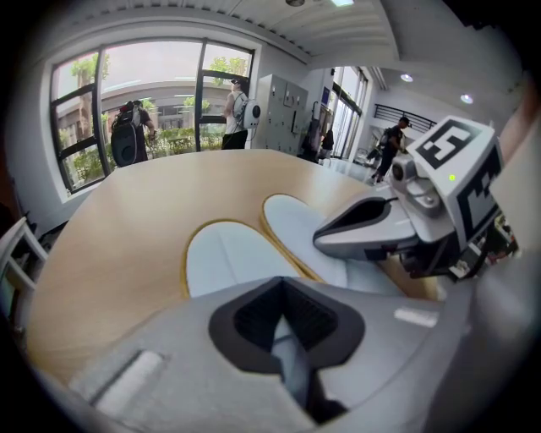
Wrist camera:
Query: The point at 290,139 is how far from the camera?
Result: roughly 212.7 centimeters
